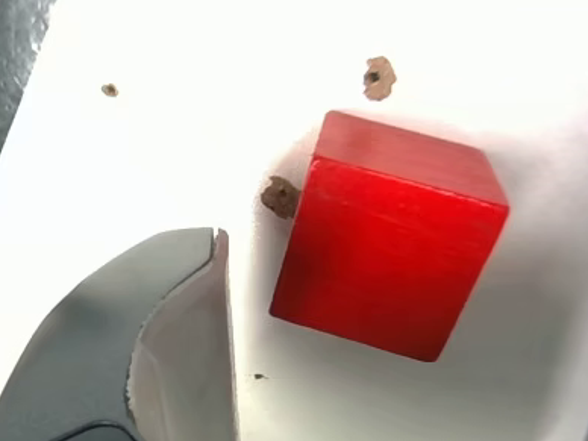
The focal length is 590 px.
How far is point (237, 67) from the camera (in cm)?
15.0
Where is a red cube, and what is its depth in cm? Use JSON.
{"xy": [402, 212], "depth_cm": 11.9}
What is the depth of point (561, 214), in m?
0.149
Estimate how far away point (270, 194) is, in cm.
16.5
